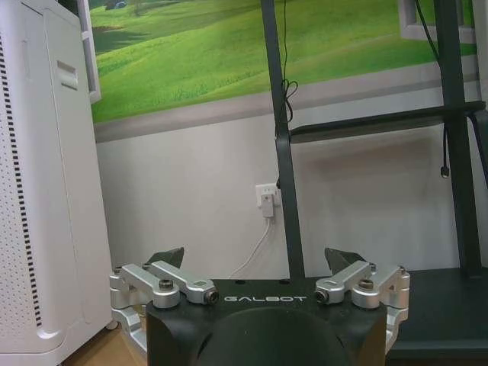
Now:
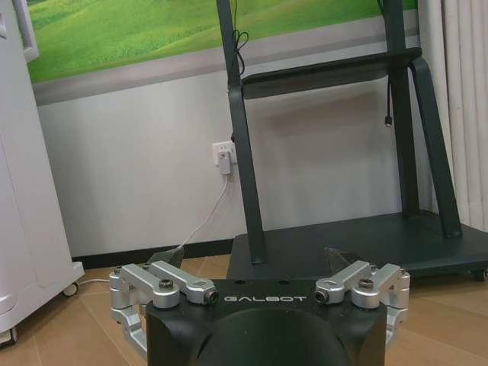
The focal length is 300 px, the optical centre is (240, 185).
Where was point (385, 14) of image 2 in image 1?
[440, 62]
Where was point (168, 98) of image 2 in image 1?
[215, 139]
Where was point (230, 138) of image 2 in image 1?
[275, 184]
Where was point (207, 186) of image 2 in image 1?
[249, 227]
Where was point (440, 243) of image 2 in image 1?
out of view
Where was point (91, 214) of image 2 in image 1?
[135, 247]
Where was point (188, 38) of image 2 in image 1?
[237, 83]
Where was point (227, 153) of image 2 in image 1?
[271, 196]
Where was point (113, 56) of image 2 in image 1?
[167, 99]
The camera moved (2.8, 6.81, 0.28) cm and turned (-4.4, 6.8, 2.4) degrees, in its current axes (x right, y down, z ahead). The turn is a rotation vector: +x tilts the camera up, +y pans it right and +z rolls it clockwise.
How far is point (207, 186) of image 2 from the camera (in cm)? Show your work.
In image 1: (249, 227)
Lens distortion: small
Without the rotation = (249, 227) rotated by (4.4, -6.8, -2.4) degrees = (215, 204)
Parallax in y = 204 - 186 = 18 px
Pixels from centre = 204 - 185 = 19 px
Depth = (focal length × move down - pixels from centre × move ahead) / parallax = (300 × 6.81 - 19 × 0.28) / 18 = (2043 - 5.32) / 18 = 2037.68 / 18 = 113.2 cm
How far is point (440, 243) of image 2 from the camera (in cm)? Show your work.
In image 1: out of view, so can't triangulate
Depth by eye ≈ 76.3 cm
